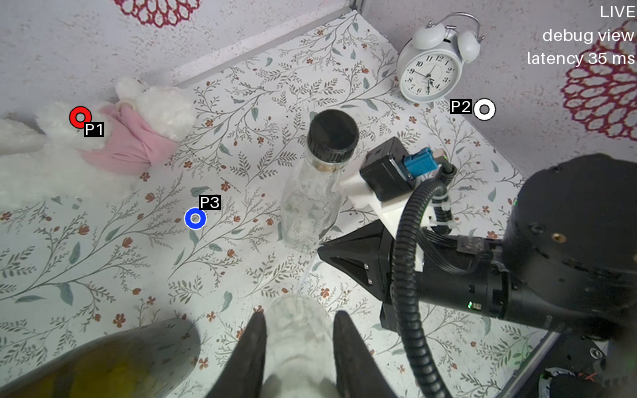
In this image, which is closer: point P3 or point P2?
point P3
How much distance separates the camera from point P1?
approx. 25.3 cm
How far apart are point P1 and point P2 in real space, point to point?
approx. 69.1 cm
